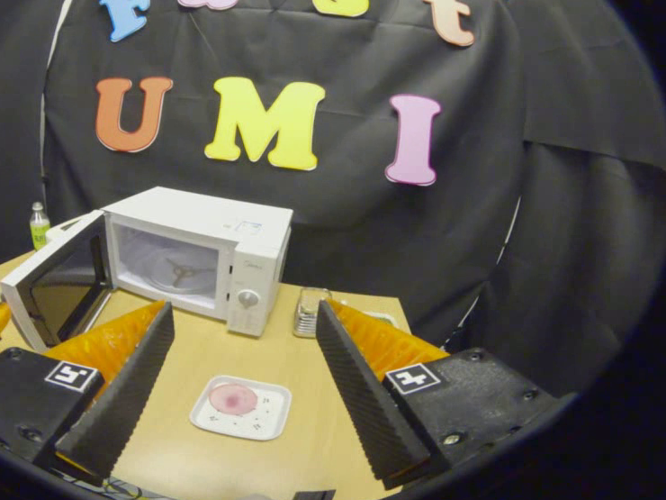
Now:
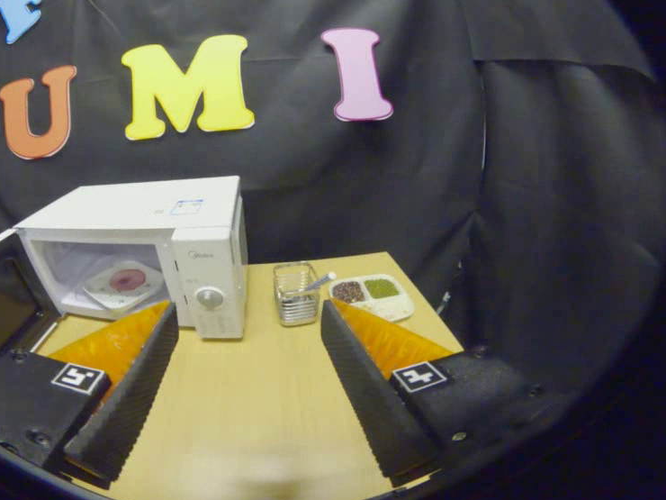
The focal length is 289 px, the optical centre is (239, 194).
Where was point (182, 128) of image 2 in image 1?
[254, 158]
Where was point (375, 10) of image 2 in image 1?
[444, 79]
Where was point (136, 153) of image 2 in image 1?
[210, 169]
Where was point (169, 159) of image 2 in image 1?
[237, 182]
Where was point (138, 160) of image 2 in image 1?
[210, 176]
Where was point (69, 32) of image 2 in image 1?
[171, 46]
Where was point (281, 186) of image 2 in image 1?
[325, 225]
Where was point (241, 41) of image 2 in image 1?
[320, 92]
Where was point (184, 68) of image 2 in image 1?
[266, 106]
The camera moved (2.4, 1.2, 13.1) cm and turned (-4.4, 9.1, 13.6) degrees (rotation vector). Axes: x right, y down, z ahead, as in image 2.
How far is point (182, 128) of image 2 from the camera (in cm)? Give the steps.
Same point in image 1: (254, 158)
Lens distortion: too large to triangulate
Depth ~ 76.8 cm
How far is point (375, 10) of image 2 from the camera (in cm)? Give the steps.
Same point in image 1: (444, 79)
Lens distortion: too large to triangulate
Depth ~ 61.7 cm
